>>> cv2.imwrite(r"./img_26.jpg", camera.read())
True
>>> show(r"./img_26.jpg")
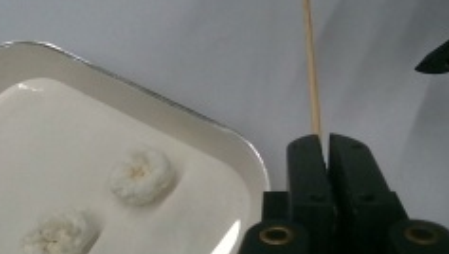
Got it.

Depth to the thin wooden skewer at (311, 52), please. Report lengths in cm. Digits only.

18.8

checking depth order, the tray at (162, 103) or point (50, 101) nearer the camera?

tray at (162, 103)

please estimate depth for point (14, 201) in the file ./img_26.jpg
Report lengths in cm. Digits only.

17.8

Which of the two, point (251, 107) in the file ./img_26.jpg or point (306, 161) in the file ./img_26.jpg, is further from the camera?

point (251, 107) in the file ./img_26.jpg

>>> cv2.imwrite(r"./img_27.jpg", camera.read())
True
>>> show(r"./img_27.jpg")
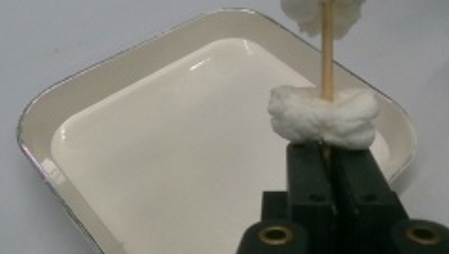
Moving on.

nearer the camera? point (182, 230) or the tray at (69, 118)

point (182, 230)

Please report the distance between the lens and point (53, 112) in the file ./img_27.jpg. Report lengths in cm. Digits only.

21.9

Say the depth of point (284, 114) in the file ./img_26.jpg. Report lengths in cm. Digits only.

17.8

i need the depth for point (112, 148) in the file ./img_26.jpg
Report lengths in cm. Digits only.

18.2

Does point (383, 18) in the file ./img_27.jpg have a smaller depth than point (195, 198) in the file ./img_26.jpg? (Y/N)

N

